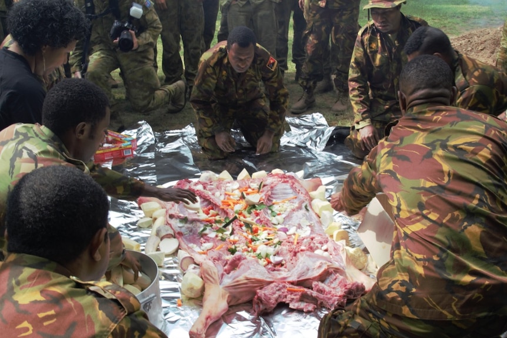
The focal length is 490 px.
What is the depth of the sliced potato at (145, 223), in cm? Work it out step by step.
Endpoints: (137, 222), (152, 222)
True size ~ 12.0 cm
Size in pixels = 152 - 137 = 15 px
Distance from the camera = focal length * true size / size in pixels = 490 * 12.0 / 15 = 392.0 cm
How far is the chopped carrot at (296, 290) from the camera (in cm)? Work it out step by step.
Endpoints: (286, 289), (304, 290)
True size ~ 11.1 cm
Size in pixels = sqrt((304 - 286)**2 + (290 - 289)**2) = 18 px
Distance from the camera = focal length * true size / size in pixels = 490 * 11.1 / 18 = 302.2 cm
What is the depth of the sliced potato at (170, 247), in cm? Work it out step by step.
Endpoints: (160, 246), (178, 246)
True size ~ 12.9 cm
Size in pixels = 178 - 160 = 18 px
Distance from the camera = focal length * true size / size in pixels = 490 * 12.9 / 18 = 351.2 cm
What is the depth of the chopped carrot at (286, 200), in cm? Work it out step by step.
Endpoints: (272, 202), (296, 197)
True size ~ 19.6 cm
Size in pixels = sqrt((296 - 272)**2 + (202 - 197)**2) = 25 px
Distance from the camera = focal length * true size / size in pixels = 490 * 19.6 / 25 = 384.2 cm
